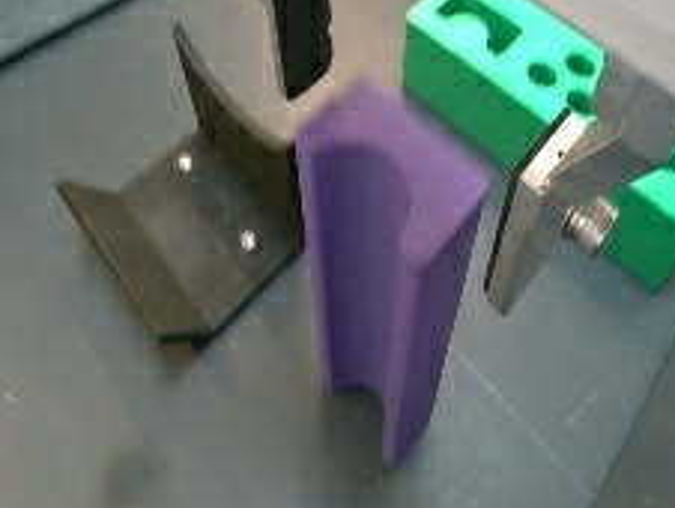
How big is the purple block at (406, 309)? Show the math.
Physical span ≈ 14.4 cm
Opposite edges: (383, 91), (420, 430)
Span in the image = sqrt((420 - 383)^2 + (430 - 91)^2) = 341 px
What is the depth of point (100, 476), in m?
0.251
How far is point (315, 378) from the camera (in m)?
0.280
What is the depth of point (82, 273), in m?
0.308
